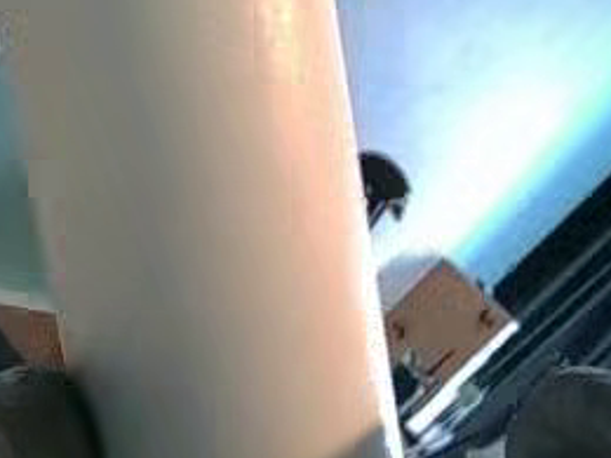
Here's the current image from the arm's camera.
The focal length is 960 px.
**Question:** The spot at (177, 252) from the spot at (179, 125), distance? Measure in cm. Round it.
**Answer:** 1 cm

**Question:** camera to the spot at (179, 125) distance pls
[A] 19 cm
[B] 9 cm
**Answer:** B

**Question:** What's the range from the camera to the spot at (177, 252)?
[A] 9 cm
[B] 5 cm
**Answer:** A

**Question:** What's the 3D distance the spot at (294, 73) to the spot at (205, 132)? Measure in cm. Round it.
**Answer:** 1 cm

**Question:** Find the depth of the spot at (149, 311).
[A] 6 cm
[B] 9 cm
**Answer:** B

